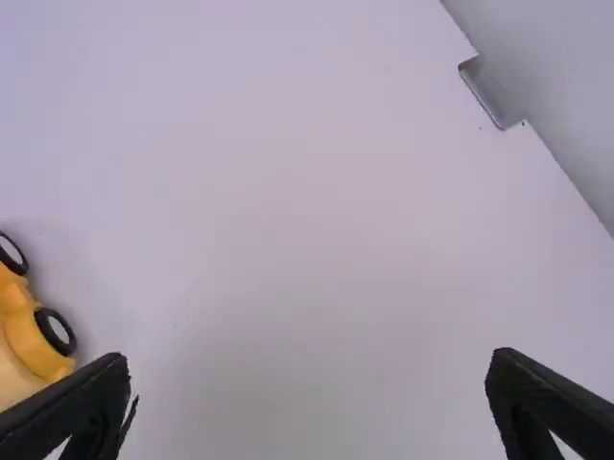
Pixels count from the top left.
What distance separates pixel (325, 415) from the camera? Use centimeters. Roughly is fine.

21

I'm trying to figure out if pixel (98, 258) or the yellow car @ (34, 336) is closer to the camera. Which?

yellow car @ (34, 336)

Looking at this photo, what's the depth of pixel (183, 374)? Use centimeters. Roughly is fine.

20

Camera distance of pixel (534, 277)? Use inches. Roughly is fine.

11

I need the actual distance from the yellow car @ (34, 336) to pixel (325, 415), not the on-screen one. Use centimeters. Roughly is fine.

15

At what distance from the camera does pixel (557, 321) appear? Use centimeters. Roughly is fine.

26

